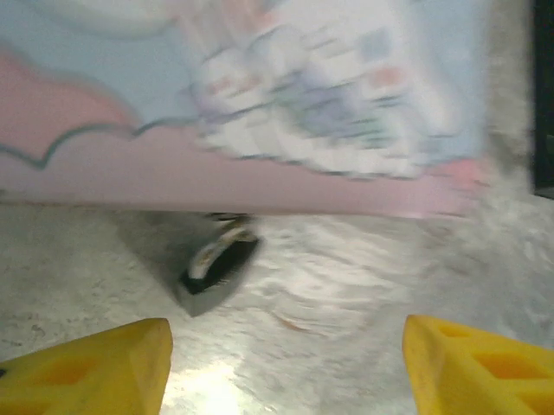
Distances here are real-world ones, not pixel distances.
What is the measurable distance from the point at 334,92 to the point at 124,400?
8.1 centimetres

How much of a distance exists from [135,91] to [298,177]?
0.116ft

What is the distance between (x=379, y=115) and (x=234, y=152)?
4.8 centimetres

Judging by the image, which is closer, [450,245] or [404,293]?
[404,293]

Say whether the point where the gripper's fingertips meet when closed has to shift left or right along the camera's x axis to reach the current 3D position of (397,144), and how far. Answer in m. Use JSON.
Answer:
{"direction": "right", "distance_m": 0.032}

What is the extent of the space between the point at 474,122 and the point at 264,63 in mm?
97

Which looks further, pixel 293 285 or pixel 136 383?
pixel 293 285

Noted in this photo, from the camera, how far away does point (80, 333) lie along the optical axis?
4.35 inches

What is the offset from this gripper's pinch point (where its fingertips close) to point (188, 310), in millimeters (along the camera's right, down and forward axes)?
(-37, 5, 37)

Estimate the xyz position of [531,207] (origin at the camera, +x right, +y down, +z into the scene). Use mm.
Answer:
(303, -1, 408)

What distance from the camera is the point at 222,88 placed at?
0.202ft

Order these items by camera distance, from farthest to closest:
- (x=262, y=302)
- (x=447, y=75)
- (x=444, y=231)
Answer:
(x=444, y=231) → (x=262, y=302) → (x=447, y=75)

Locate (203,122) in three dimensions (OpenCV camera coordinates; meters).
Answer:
(-0.014, -0.015, 0.059)

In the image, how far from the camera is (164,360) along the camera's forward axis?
0.090 metres

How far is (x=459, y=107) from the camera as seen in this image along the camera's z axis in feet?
0.391

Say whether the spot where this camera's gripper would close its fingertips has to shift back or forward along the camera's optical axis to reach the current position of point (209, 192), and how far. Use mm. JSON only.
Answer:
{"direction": "back", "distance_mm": 33}

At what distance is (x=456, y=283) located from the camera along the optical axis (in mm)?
280

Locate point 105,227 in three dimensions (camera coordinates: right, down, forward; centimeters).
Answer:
(-6.0, 0.7, 11.6)

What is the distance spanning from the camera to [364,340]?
0.664 feet

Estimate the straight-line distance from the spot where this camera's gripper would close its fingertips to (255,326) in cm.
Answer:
6.5

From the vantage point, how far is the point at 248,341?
0.151m

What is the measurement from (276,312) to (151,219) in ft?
0.242

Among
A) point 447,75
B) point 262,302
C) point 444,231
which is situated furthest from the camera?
point 444,231

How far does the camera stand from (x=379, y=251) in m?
0.214

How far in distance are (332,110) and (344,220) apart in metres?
0.120

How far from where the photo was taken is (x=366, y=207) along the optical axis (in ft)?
0.288
